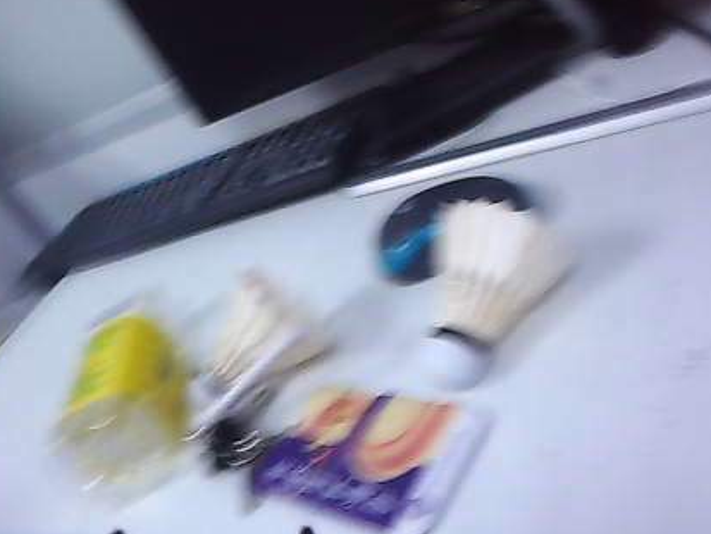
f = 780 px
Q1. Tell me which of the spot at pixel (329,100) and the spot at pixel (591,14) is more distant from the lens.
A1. spot at pixel (329,100)

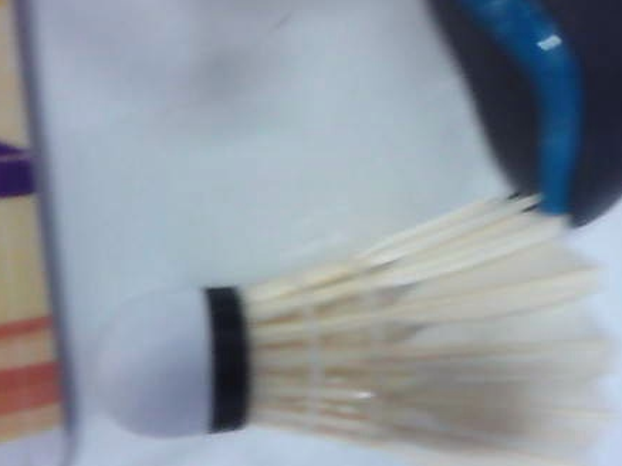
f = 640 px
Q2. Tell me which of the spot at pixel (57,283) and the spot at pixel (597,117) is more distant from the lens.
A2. spot at pixel (597,117)

